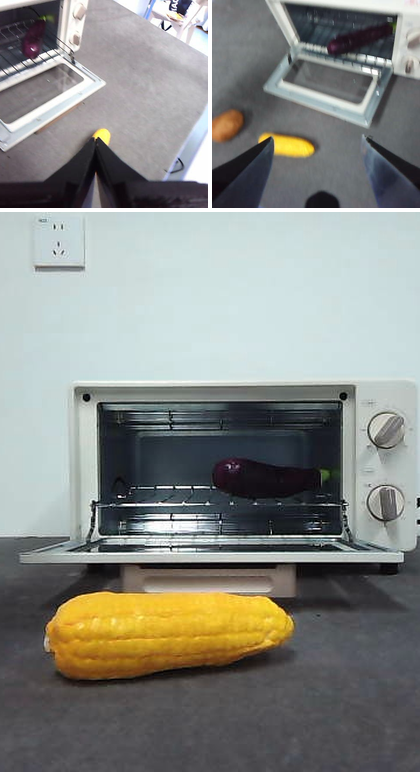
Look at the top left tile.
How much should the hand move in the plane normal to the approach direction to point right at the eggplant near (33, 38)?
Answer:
143 mm left; 53 mm up.
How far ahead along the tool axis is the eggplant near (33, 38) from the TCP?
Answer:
376 mm.
